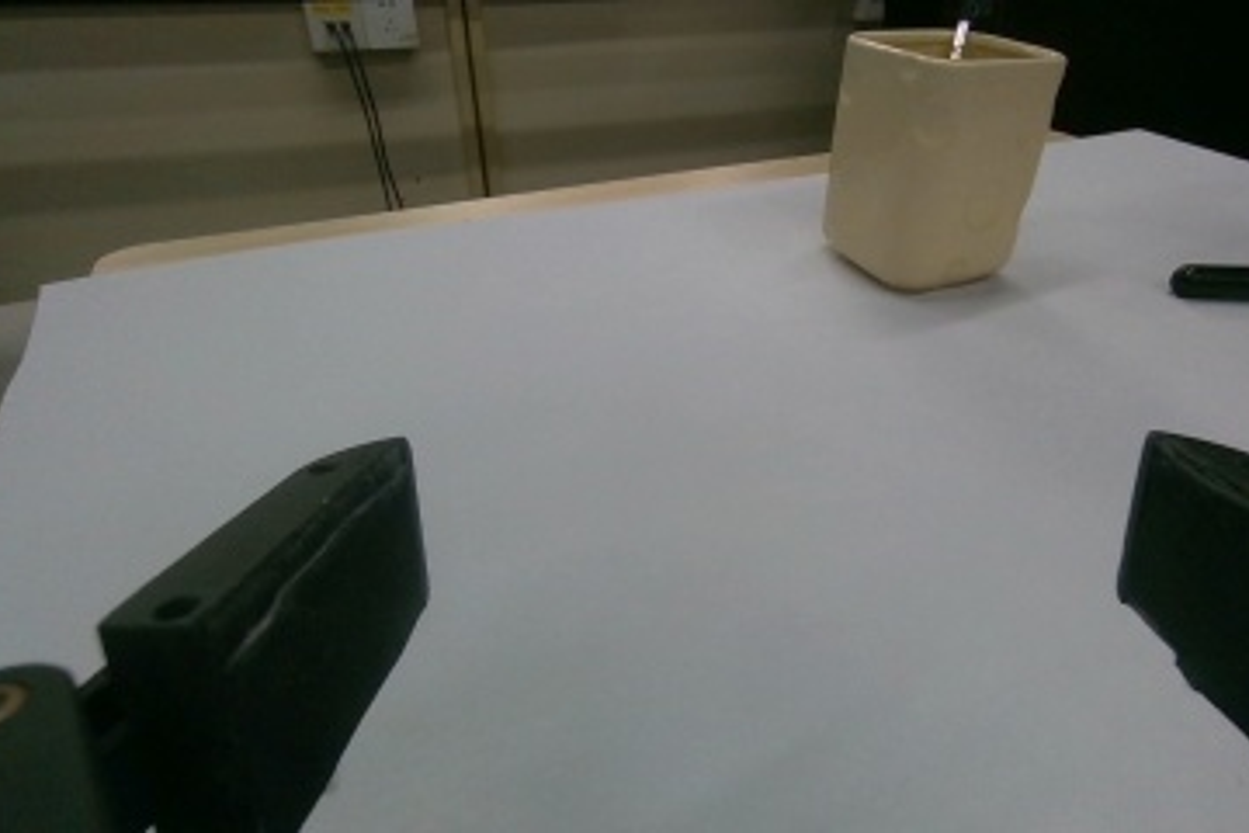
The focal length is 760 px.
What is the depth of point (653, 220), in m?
0.447
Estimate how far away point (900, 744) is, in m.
0.180
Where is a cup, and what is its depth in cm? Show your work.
Pixel: (941, 157)
Edge pixels: (834, 146), (1037, 175)
Span in the image = √((1037 − 834)² + (175 − 146)²) = 205 px
Real span ≈ 9.7 cm
Depth = focal length × real span ÷ span in the image = 760 × 9.7 ÷ 205 = 36.0 cm
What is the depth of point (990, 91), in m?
0.322
